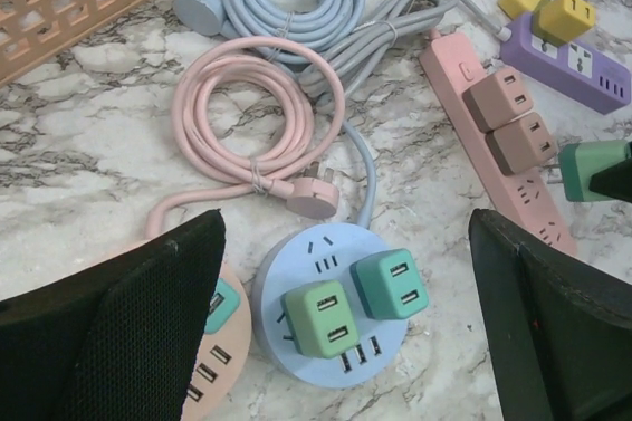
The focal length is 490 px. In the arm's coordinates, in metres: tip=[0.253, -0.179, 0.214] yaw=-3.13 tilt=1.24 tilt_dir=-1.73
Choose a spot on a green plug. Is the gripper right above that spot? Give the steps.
Green plug: at (315, 304)
Going straight down, the gripper lands at: (224, 274)
Gap right in the picture ≈ 0.039 m
Gap up in the picture ≈ -0.020 m
Picture right, in the arm's axes = (cos(yaw), sin(yaw)) = (cos(-3.13), sin(-3.13)) = (-1.000, -0.012)
Picture up, in the arm's axes = (-sin(yaw), cos(yaw)) = (0.012, -1.000)
Move = gap right × picture right + gap up × picture up = 0.039 × (-1.000, -0.012) + (-0.020) × (0.012, -1.000) = (-0.039, 0.020) m
Target = tip + move = (0.253, -0.179) + (-0.039, 0.020) = (0.214, -0.159) m
Length of the move = √((-0.039)² + 0.020²) = 0.044 m
Lined up (within 0.02 m)? 0.044 ≥ 0.02, so no
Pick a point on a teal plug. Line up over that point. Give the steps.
Teal plug: at (394, 297)
Going straight down, the gripper lands at: (224, 274)
Gap right in the picture ≈ 0.089 m
Gap up in the picture ≈ -0.016 m
Picture right, in the arm's axes = (cos(yaw), sin(yaw)) = (cos(-3.13), sin(-3.13)) = (-1.000, -0.012)
Picture up, in the arm's axes = (-sin(yaw), cos(yaw)) = (0.012, -1.000)
Move = gap right × picture right + gap up × picture up = 0.089 × (-1.000, -0.012) + (-0.016) × (0.012, -1.000) = (-0.089, 0.015) m
Target = tip + move = (0.253, -0.179) + (-0.089, 0.015) = (0.164, -0.164) m
Length of the move = √((-0.089)² + 0.015²) = 0.090 m
Already lined up (within 0.02 m)? 0.090 ≥ 0.02, so no
